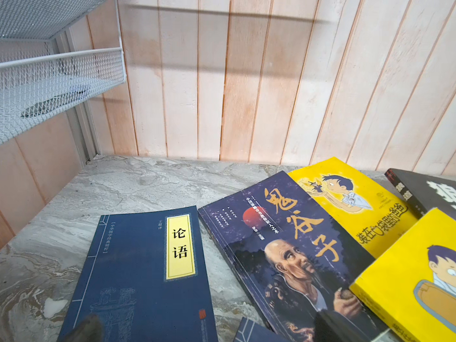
Operator: Would the yellow cartoon book seen at 442,288 be on the left or right hand side of a person facing the camera head-on?
Robot: left
Operator: Which direction, left or right from the camera's perspective, does the yellow cartoon book seen at 442,288 travel if someone pushes it directly toward the navy book seen at 143,286?
Robot: left
